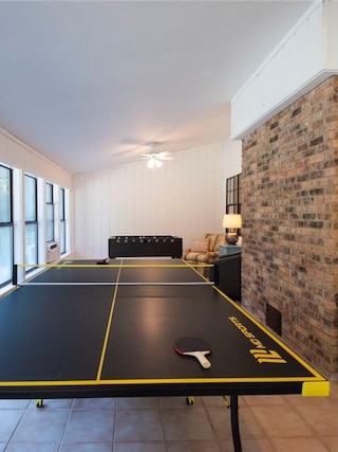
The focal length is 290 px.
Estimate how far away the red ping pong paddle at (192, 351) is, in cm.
120.7
